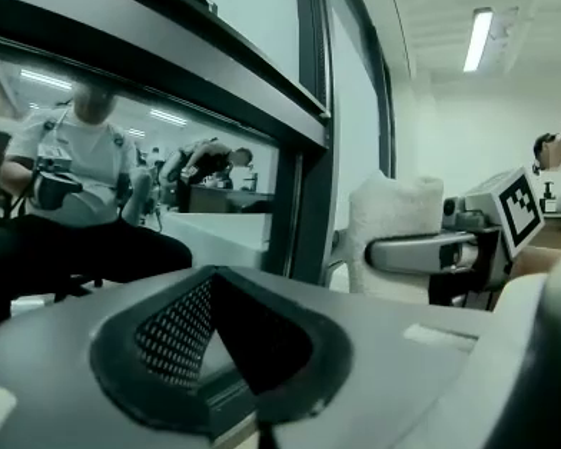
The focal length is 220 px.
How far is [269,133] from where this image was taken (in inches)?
17.80

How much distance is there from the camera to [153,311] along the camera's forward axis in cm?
6.8

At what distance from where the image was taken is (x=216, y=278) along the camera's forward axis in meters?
0.106

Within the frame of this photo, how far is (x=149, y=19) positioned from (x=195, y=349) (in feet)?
0.980

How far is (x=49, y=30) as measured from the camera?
0.251 feet

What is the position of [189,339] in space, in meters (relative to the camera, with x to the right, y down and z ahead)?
(-0.038, 0.055, 0.093)

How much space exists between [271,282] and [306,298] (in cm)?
2.0

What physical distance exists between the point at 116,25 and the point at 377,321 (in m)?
0.294

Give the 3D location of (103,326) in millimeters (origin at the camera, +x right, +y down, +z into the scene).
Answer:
(-51, 36, 53)

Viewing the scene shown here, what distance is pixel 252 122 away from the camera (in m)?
0.382

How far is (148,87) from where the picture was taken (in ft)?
0.748

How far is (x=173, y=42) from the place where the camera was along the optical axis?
169 mm

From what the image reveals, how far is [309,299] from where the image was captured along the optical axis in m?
0.089

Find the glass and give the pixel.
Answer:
(42, 186)

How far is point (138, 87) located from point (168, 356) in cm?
32.3
